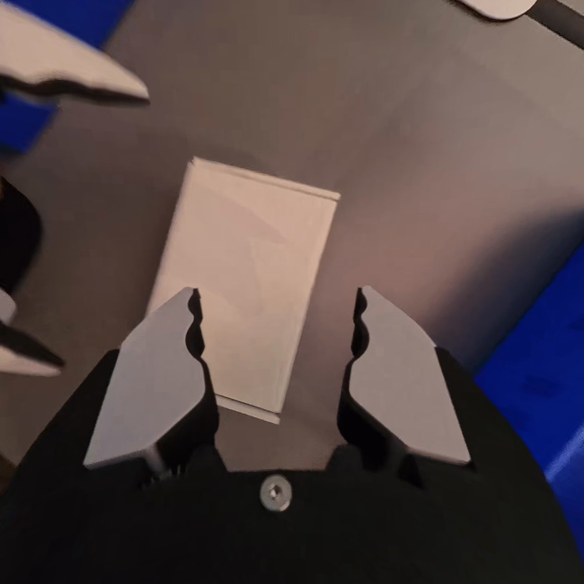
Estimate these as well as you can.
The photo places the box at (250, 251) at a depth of 7.2 inches.
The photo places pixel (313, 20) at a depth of 9.9 inches.
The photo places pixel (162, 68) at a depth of 9.9 inches.
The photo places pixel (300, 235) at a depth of 7.2 inches.
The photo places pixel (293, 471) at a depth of 2.1 inches.
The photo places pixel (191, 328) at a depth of 3.8 inches.
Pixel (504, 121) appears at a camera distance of 9.6 inches.
